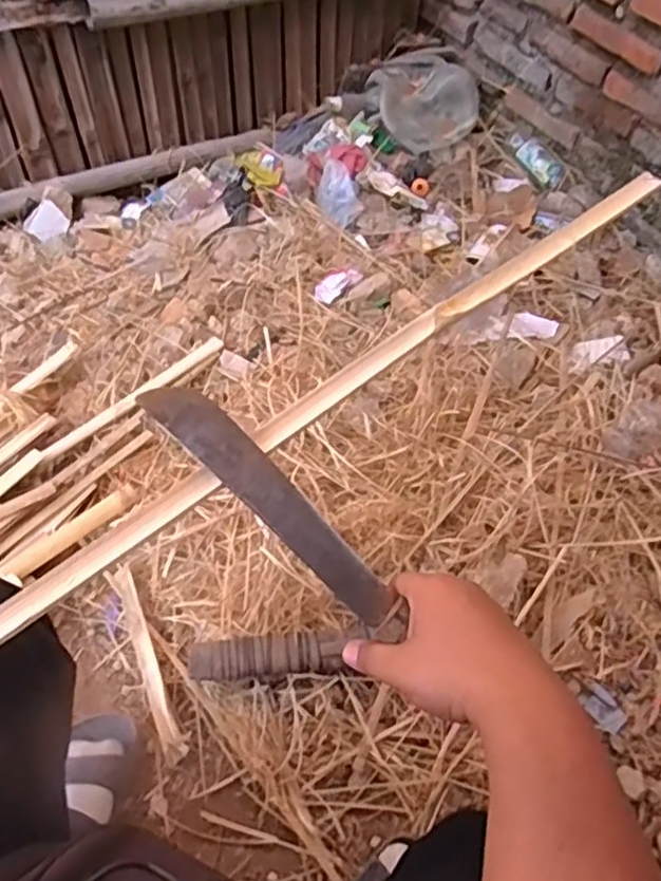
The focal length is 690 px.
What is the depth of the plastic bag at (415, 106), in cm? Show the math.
Endpoints: (365, 87), (477, 87)
Actual size ~ 24.2 cm
Size in pixels = 477 - 365 = 112 px
Depth = focal length * actual size / size in pixels = 690 * 24.2 / 112 = 149.1 cm
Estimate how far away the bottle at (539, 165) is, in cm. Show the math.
Endpoints: (511, 136), (559, 184)
Actual size ~ 13.9 cm
Size in pixels = sqrt((559 - 511)**2 + (184 - 136)**2) = 68 px
Depth = focal length * actual size / size in pixels = 690 * 13.9 / 68 = 141.0 cm
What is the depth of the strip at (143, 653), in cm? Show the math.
Endpoints: (117, 571), (178, 760)
Actual size ~ 23.9 cm
Size in pixels = sqrt((178 - 117)**2 + (760 - 571)**2) = 199 px
Depth = focal length * actual size / size in pixels = 690 * 23.9 / 199 = 82.9 cm
